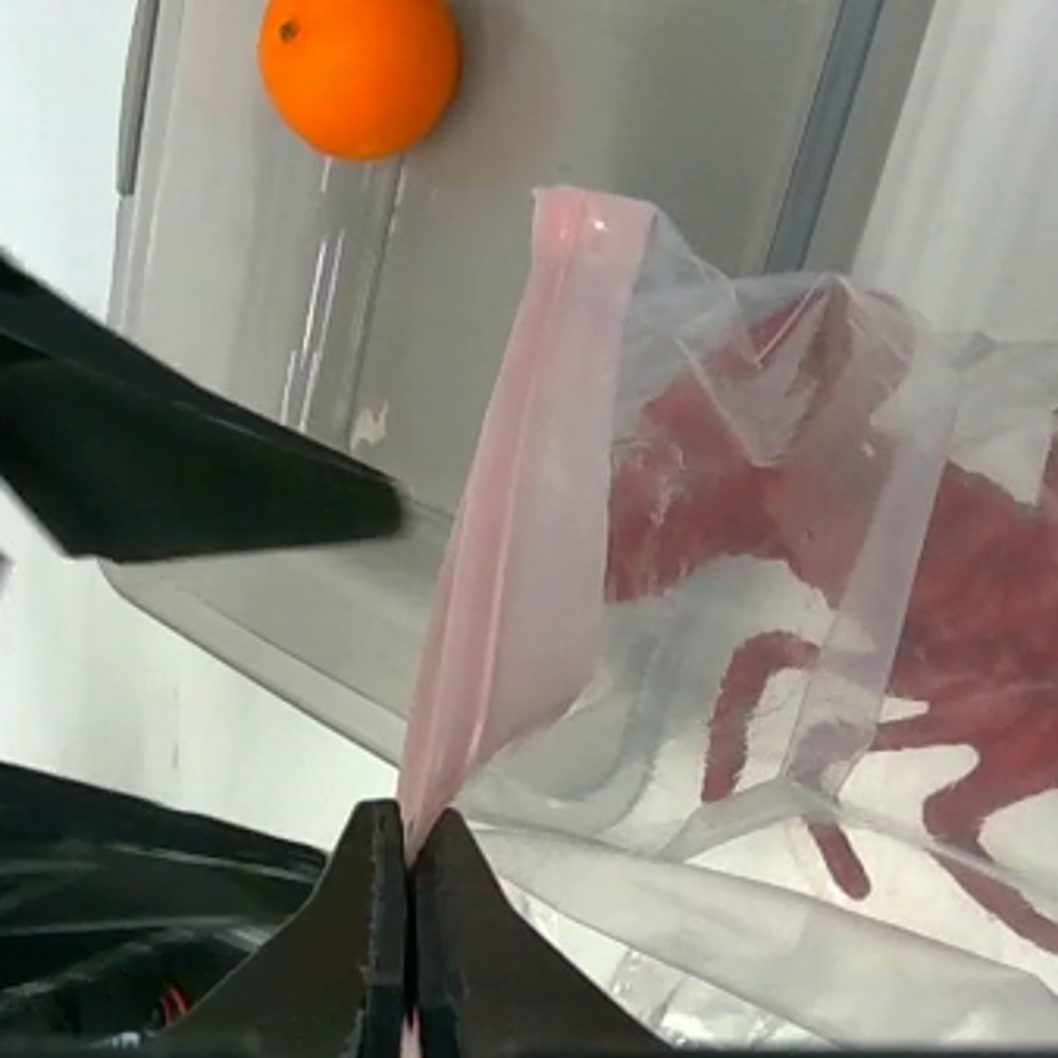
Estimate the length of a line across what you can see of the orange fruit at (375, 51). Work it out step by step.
Actual size ≈ 7.5 cm
Endpoints: (261, 51), (458, 51)
Size in the image = 458 - 261 = 197 px
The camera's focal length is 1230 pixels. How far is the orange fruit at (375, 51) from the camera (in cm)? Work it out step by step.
Depth = focal length · actual size / size in the image = 1230 · 7.5 / 197 = 46.8 cm
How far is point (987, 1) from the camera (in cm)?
36.5
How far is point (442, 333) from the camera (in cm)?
51.8
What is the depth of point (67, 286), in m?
0.700
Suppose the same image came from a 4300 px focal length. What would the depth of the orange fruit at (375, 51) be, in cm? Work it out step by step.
Depth = focal length · actual size / size in the image = 4300 · 7.5 / 197 = 163.7 cm
